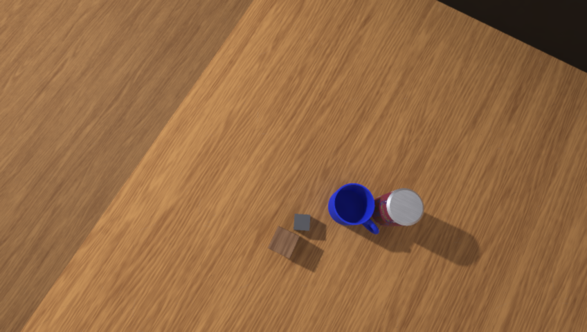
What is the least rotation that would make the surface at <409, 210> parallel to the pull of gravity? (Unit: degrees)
90
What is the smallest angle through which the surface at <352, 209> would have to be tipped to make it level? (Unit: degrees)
0
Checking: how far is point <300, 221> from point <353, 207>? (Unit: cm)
12.0
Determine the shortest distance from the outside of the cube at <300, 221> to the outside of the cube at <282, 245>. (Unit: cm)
0.6
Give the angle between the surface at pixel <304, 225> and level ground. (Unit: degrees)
0
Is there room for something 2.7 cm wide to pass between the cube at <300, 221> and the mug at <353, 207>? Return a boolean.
true
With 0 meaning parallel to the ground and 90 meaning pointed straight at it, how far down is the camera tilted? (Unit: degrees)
78
